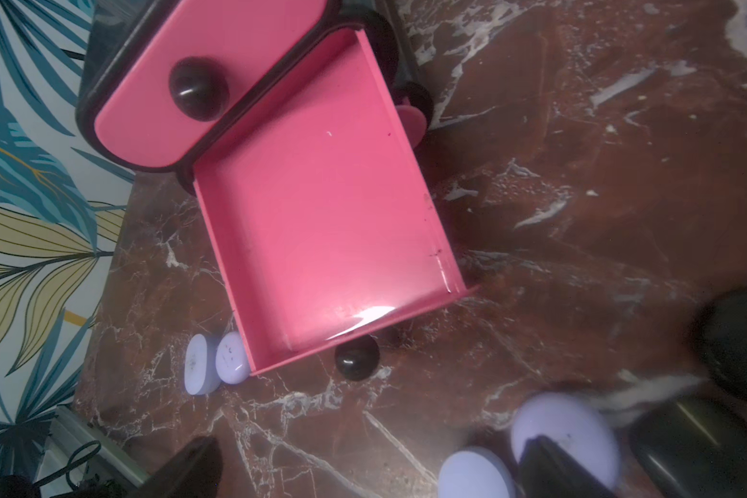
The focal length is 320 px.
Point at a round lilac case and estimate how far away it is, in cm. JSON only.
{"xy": [553, 414], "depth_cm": 17.1}
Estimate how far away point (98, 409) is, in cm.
50.4
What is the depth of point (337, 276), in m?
0.244
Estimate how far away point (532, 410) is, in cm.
17.7
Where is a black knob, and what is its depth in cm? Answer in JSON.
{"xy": [198, 87], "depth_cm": 17.4}
